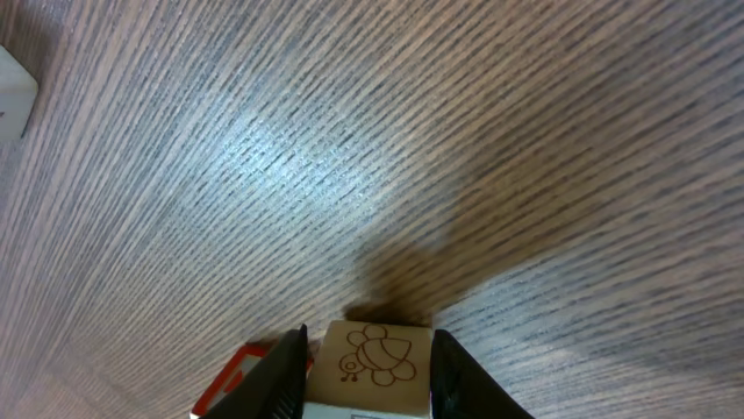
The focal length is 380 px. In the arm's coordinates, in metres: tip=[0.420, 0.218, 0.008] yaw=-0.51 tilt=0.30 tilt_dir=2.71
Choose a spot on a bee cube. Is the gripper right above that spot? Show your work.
Bee cube: at (367, 380)
Spot straight below the gripper: (386, 302)
Error right in the picture ≈ 0.002 m
Error up in the picture ≈ -0.006 m
Picture right, in the arm's axes = (cos(yaw), sin(yaw)) = (cos(-0.51), sin(-0.51)) = (0.873, -0.488)
Picture up, in the arm's axes = (-sin(yaw), cos(yaw)) = (0.488, 0.873)
Move = error right · picture right + error up · picture up = 0.002 · (0.873, -0.488) + (-0.006) · (0.488, 0.873) = (-0.001, -0.006) m
Target = tip + move = (0.420, 0.218) + (-0.001, -0.006) = (0.419, 0.212) m
Length of the move = √((-0.001)² + (-0.006)²) = 0.006 m
Lined up (within 0.02 m)? 0.006 < 0.02, so yes
